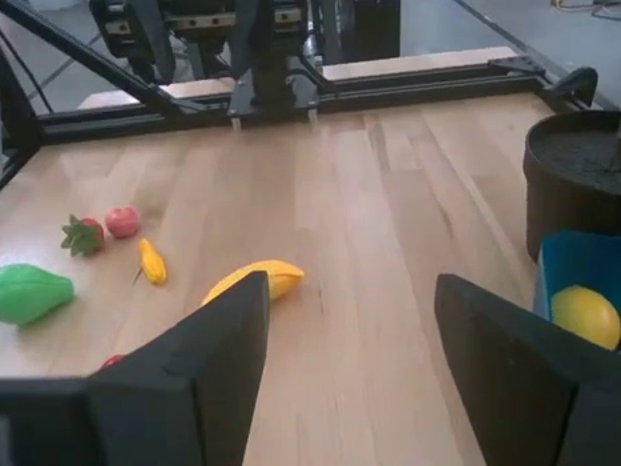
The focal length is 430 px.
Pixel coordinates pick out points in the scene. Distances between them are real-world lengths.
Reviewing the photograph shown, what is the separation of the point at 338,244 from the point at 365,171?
128 millimetres

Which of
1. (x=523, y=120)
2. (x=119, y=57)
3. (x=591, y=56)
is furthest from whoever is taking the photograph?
(x=591, y=56)

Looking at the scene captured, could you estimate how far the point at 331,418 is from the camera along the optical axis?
0.898 feet

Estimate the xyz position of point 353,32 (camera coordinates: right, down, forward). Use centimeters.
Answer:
(23.4, -110.2, 234.9)

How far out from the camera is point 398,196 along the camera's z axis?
0.446 m

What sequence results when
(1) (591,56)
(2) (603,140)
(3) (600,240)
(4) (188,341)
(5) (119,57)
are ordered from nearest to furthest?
(4) (188,341)
(3) (600,240)
(2) (603,140)
(5) (119,57)
(1) (591,56)

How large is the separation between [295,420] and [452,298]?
211mm

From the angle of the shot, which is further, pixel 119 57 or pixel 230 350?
pixel 119 57

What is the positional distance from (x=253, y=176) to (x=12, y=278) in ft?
0.849

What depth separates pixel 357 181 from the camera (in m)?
0.476

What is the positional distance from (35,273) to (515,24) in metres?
3.935

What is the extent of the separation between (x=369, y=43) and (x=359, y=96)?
1.989 metres

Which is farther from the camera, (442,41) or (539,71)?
(442,41)

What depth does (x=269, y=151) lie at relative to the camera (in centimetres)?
55.2

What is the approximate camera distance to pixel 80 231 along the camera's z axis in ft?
1.346

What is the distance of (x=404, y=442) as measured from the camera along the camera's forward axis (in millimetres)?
258

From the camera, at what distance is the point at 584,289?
27.9 centimetres

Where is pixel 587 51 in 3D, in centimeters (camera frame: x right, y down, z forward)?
(184.5, -121.1, 281.6)

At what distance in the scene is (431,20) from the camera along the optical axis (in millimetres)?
3602

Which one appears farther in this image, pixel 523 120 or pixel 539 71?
pixel 539 71

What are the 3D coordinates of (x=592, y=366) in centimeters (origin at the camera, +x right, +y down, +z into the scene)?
(4.1, 1.9, 6.2)

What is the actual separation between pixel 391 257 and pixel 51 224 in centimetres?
37.3

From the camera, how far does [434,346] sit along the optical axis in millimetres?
306
